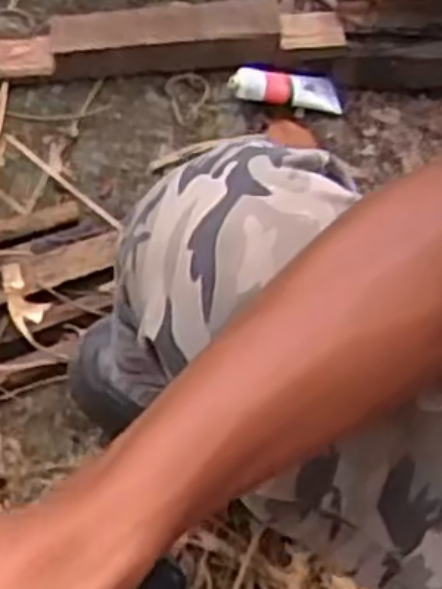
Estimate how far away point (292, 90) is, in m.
1.089
